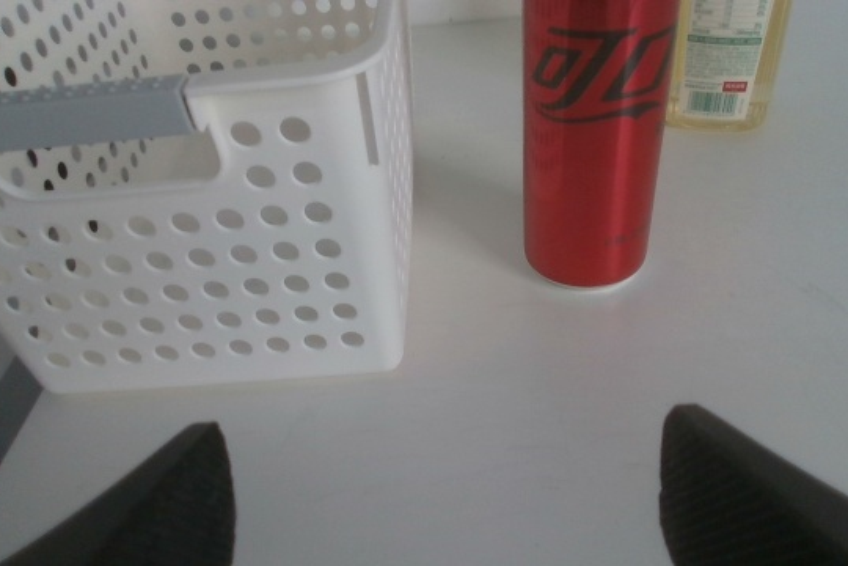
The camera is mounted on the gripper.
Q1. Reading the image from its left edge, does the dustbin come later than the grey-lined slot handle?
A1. yes

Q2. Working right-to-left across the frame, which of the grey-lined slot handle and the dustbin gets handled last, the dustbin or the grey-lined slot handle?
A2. the grey-lined slot handle

